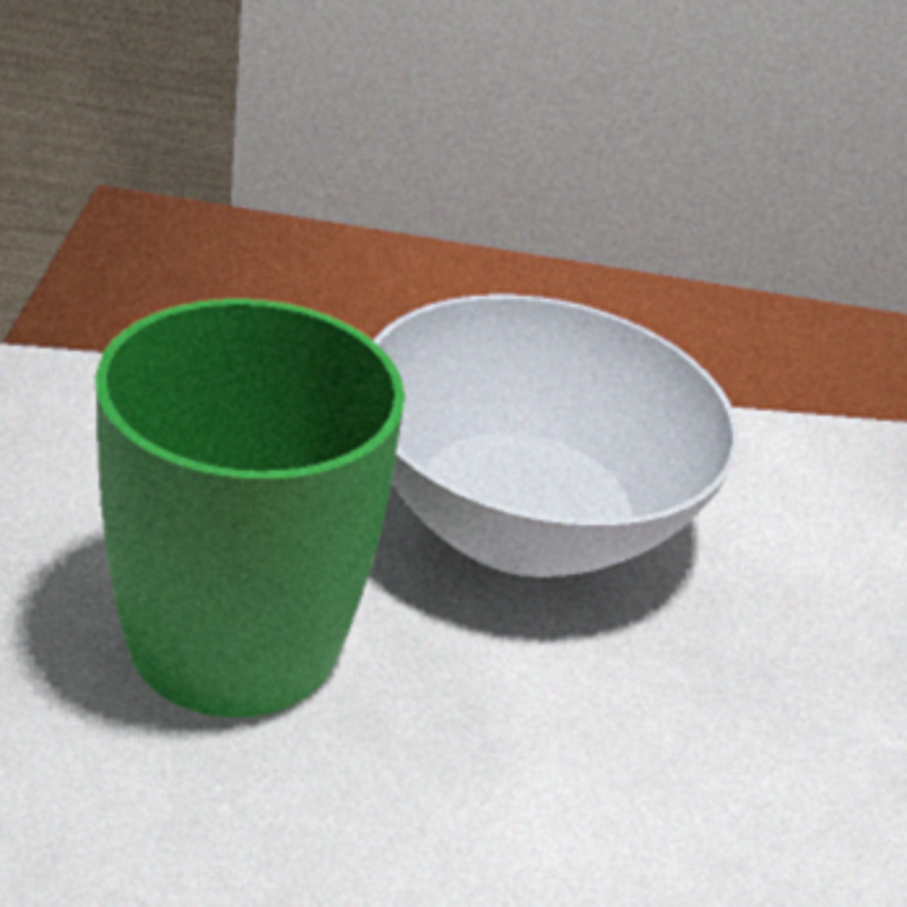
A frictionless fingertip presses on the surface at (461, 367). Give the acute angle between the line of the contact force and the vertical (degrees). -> 59°.
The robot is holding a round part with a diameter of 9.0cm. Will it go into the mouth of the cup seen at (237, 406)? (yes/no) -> No.
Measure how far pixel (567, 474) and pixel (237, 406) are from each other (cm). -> 10.5cm.
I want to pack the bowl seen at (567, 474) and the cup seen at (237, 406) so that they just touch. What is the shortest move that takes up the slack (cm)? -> 1.0cm.
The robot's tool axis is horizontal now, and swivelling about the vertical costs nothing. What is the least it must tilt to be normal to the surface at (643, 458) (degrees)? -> 39°.
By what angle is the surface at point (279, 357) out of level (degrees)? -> 89°.
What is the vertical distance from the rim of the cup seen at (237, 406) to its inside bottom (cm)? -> 7.3cm.
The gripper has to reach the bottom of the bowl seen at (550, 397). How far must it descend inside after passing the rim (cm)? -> 3.4cm.
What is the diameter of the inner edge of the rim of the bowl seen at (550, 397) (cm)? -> 9.6cm.
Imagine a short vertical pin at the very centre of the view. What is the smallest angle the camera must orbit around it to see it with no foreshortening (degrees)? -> 37°.
